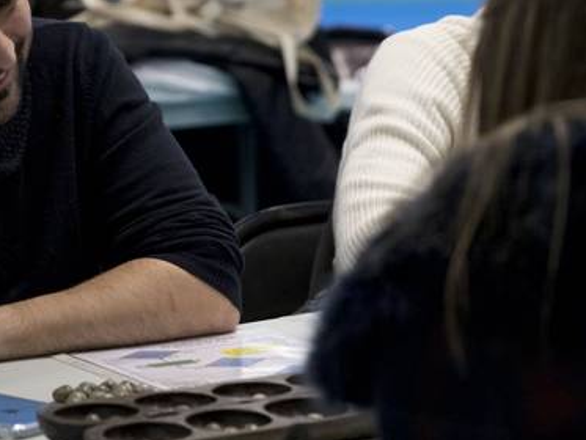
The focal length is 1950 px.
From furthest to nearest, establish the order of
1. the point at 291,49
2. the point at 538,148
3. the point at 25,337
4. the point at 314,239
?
1. the point at 291,49
2. the point at 314,239
3. the point at 25,337
4. the point at 538,148

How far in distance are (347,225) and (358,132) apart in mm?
148

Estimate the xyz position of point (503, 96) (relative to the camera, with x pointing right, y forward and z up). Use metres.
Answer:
(0.13, 1.23, 0.08)

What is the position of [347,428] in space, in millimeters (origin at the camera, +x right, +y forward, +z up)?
(46, 1635, -174)

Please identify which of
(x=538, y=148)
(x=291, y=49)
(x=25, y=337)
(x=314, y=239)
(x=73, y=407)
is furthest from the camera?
(x=291, y=49)

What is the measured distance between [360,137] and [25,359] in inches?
19.1

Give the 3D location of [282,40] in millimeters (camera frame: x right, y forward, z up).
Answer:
(-24, 4256, 393)

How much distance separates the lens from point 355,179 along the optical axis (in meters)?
2.21

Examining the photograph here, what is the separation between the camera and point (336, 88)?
434 centimetres

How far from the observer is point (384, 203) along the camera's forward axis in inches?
85.4

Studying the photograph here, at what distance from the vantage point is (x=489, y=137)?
46.0 inches

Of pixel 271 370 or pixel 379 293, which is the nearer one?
pixel 379 293

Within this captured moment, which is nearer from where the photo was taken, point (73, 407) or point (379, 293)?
point (379, 293)

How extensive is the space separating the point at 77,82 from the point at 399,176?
40 centimetres

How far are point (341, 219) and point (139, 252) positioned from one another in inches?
9.2

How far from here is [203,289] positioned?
7.06 feet

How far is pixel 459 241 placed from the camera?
1154mm

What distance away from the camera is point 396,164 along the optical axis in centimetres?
221

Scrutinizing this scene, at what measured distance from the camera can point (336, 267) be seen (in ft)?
7.73

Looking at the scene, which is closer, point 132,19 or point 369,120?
point 369,120

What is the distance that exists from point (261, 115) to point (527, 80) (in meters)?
3.02

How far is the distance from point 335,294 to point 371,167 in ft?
3.27

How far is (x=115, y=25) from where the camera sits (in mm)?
4268
